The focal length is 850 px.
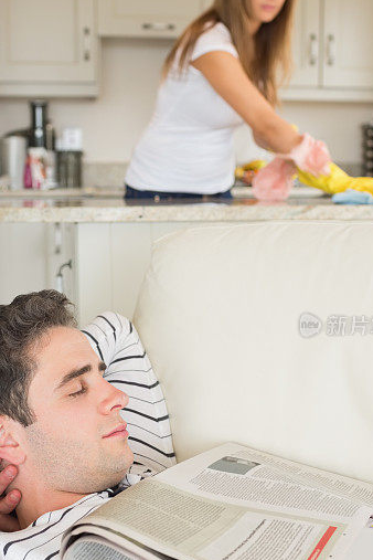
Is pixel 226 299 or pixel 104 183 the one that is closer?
pixel 226 299

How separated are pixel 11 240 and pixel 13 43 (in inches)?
44.4

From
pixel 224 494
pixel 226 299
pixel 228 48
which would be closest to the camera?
pixel 224 494

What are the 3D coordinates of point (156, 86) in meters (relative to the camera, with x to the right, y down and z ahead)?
(-0.17, -1.10, 4.89)

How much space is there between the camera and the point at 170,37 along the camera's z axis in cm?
454

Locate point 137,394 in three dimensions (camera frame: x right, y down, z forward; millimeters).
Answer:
(-80, 186, 1367)

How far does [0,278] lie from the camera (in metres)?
3.97

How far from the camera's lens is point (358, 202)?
2.18 meters

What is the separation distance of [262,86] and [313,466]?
5.05ft

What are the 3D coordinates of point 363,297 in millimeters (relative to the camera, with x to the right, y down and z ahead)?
(273, 27, 1308)

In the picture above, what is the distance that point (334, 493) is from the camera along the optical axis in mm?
1147

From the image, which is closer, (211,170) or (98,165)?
(211,170)

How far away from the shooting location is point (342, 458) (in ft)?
4.19

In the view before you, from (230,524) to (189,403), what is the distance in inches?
15.4

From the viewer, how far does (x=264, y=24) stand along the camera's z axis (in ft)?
8.33

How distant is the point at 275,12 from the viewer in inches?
96.4

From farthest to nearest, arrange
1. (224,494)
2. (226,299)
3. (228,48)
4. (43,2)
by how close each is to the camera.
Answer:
(43,2) > (228,48) > (226,299) > (224,494)

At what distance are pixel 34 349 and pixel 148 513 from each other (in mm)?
305

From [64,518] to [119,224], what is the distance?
1030mm

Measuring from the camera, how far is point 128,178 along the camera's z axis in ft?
8.75

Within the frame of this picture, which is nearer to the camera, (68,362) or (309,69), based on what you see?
(68,362)

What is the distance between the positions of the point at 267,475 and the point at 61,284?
1338 mm

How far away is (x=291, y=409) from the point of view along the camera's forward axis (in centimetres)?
130
